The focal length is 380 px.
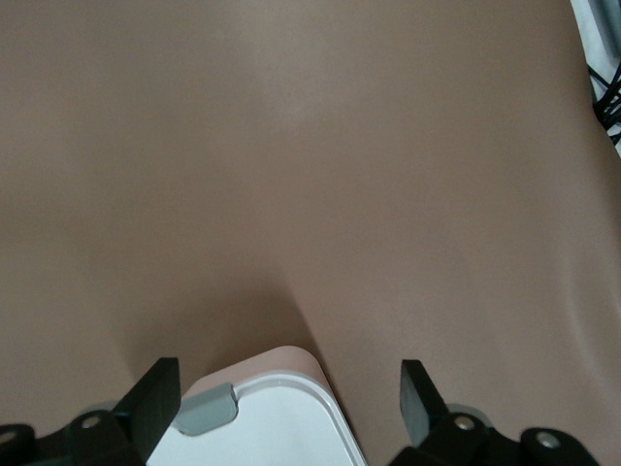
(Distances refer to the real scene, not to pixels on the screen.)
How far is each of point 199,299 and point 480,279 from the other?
1.250ft

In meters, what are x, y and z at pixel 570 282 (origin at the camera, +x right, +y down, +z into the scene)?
(0.346, 0.060, 0.503)

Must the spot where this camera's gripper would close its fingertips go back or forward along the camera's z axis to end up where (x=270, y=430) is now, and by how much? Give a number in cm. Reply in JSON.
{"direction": "forward", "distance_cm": 20.2}

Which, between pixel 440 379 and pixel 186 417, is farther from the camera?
pixel 440 379

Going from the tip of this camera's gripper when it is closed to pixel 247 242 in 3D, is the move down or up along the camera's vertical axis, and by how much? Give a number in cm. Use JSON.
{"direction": "up", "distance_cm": 5.6}

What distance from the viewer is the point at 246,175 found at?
1.611ft

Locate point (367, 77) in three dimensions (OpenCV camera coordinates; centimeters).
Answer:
(6.8, -20.3, 47.6)

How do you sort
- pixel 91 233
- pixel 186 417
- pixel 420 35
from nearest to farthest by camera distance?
1. pixel 186 417
2. pixel 420 35
3. pixel 91 233

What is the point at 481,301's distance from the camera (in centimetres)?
50.7

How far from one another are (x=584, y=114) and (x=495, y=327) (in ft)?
0.986

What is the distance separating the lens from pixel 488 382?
0.519 meters

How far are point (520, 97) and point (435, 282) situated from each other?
0.856 ft

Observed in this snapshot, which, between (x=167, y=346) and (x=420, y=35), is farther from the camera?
(x=167, y=346)

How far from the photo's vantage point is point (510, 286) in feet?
1.655

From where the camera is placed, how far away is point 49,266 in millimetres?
507

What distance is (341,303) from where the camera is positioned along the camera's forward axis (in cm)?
50.9

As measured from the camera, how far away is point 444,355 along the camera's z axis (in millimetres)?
516

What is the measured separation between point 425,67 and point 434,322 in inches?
13.17

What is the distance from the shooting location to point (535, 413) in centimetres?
52.4

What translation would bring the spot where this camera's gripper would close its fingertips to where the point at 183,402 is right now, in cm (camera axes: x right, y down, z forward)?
(-12.0, 10.3, 21.0)

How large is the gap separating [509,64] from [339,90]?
0.219 meters

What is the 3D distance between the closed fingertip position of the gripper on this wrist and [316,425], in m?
0.234

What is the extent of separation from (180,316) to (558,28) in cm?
61.3

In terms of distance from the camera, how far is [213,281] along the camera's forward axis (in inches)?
19.96

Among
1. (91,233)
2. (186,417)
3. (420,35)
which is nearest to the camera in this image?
(186,417)

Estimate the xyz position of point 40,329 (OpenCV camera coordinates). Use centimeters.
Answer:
(-37.9, 12.8, 51.6)
